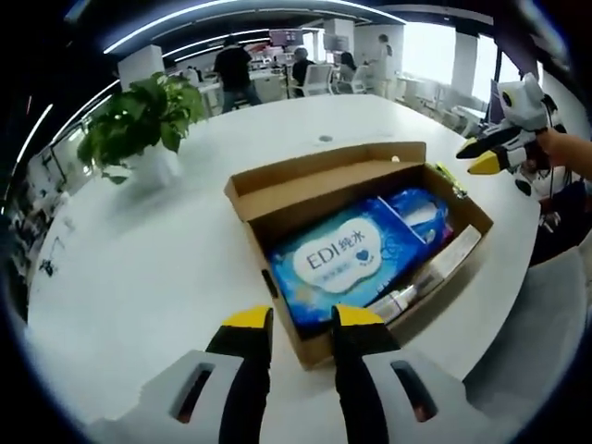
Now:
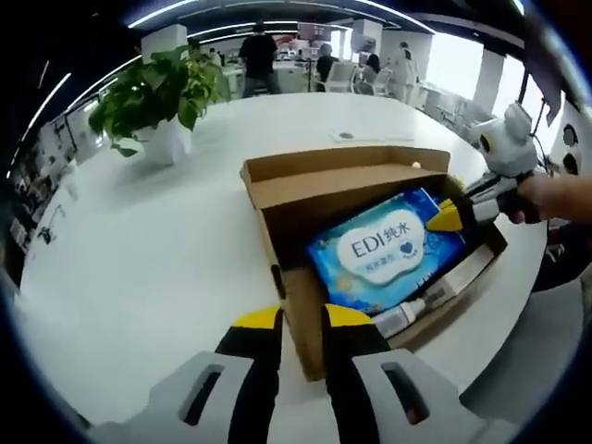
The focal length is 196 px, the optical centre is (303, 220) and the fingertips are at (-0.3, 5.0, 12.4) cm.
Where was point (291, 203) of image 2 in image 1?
[276, 211]
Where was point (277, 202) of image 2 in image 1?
[262, 212]
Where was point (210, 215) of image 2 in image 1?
[202, 232]
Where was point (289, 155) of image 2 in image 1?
[272, 166]
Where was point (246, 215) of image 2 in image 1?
[235, 229]
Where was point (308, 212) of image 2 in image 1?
[291, 218]
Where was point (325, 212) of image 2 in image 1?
[307, 216]
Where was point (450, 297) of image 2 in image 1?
[439, 282]
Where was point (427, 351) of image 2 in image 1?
[425, 337]
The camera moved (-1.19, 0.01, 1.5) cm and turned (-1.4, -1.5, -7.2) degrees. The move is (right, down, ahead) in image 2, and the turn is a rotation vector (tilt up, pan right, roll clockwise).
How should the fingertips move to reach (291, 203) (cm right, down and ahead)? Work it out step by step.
Same point in image 1: (276, 211)
Lens distortion: small
Corrected for the turn = (276, 211) rotated by (1.4, 1.5, 7.2) degrees = (283, 203)
Shift in x = 283 - 291 = -8 px, too small to triangulate
Depth by eye: about 19.1 cm
Right of the camera = (x - centre x) * depth / focal length = (291 - 303) * 19.1 / 196 = -1.2 cm
Down from the camera = (y - centre y) * depth / focal length = (203 - 220) * 19.1 / 196 = -1.7 cm
From the fingertips = (right, down, depth) - fingertips = (-1.2, -1.7, 19.1) - (-0.3, 5.0, 12.4) = (-0.9, -6.7, 6.7) cm
Is that point where the fingertips would close? no
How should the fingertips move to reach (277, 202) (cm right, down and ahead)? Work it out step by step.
Same point in image 1: (262, 212)
Lens distortion: small
Corrected for the turn = (262, 212) rotated by (1.4, 1.5, 7.2) degrees = (269, 203)
Shift in x = 269 - 277 = -8 px, too small to triangulate
Depth by eye: about 19.3 cm
Right of the camera = (x - centre x) * depth / focal length = (277 - 303) * 19.3 / 196 = -2.6 cm
Down from the camera = (y - centre y) * depth / focal length = (202 - 220) * 19.3 / 196 = -1.8 cm
From the fingertips = (right, down, depth) - fingertips = (-2.6, -1.8, 19.3) - (-0.3, 5.0, 12.4) = (-2.3, -6.8, 6.9) cm
Is that point where the fingertips would close? no
